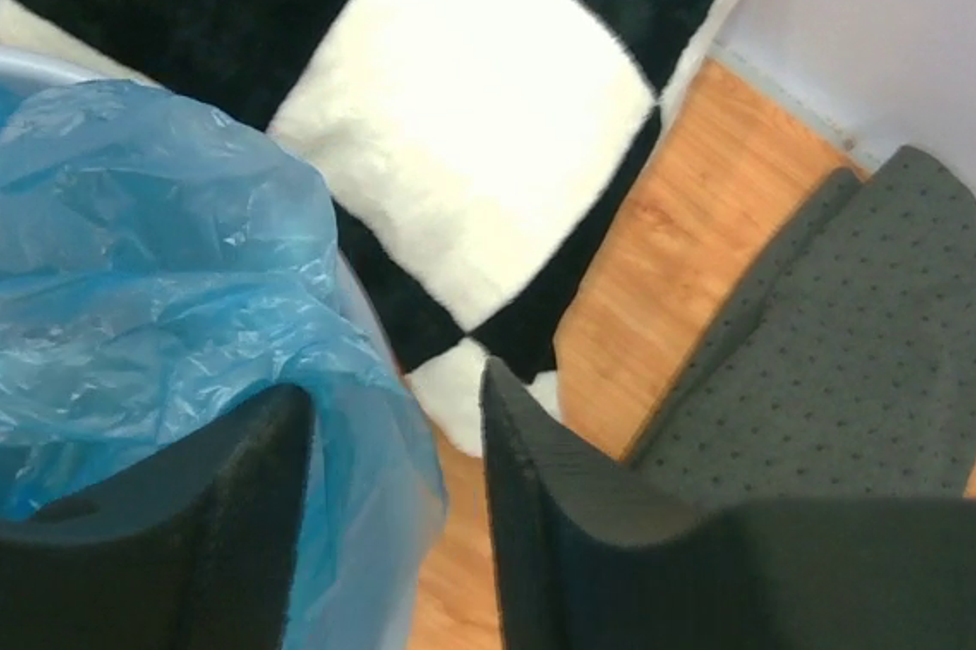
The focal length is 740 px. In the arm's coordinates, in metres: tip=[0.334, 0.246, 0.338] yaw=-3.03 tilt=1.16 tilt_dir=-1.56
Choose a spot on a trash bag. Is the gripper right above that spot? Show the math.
Trash bag: pixel (35, 273)
Spot straight below the gripper: (299, 449)
Offset right in the picture ≈ -0.071 m
Offset up in the picture ≈ 0.018 m
Picture right, in the arm's axes = (cos(yaw), sin(yaw)) = (cos(-3.03), sin(-3.03)) = (-0.994, -0.111)
Picture up, in the arm's axes = (-sin(yaw), cos(yaw)) = (0.111, -0.994)
Move = offset right · picture right + offset up · picture up = -0.071 · (-0.994, -0.111) + 0.018 · (0.111, -0.994) = (0.073, -0.010) m
Goal = tip + move = (0.334, 0.246) + (0.073, -0.010) = (0.407, 0.236) m
Length of the move = √(0.073² + (-0.010)²) = 0.074 m
Lined up (within 0.02 m)? 0.074 ≥ 0.02, so no
